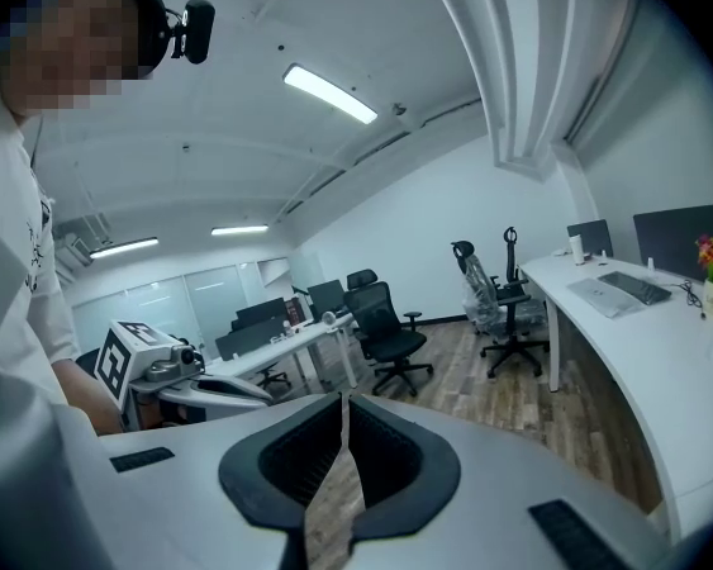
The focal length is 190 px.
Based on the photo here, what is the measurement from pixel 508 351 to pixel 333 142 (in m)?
3.742

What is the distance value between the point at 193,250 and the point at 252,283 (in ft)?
4.738

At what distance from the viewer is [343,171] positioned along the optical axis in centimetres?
374.5

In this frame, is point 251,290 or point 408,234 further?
point 251,290

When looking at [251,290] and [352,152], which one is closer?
[352,152]

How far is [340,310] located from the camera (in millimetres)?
2460

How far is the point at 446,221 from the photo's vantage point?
8.954 feet

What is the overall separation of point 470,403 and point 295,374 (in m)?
2.444

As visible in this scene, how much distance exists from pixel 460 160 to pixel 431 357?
2.787 m

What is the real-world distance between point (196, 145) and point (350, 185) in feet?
8.925

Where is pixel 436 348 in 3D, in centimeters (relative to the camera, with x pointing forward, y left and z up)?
(226.2, -101.5, -79.3)

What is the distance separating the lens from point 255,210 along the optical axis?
4.319m

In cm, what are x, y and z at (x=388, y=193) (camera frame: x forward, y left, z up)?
(321.5, -56.1, 160.8)

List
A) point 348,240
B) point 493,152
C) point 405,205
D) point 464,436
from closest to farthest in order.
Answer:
point 464,436
point 493,152
point 405,205
point 348,240

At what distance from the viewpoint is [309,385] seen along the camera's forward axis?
2.233 m

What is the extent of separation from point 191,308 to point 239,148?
2902 mm

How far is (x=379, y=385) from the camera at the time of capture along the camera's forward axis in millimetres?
1678

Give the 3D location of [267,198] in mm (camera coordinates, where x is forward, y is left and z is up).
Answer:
(3735, 1873, 1896)

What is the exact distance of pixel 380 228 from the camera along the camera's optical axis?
341.4 centimetres

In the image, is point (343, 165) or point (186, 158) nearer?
point (186, 158)

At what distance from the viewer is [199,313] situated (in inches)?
116.77

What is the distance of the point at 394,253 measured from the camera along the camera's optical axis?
3.343 meters

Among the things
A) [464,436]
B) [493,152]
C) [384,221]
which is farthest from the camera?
[384,221]
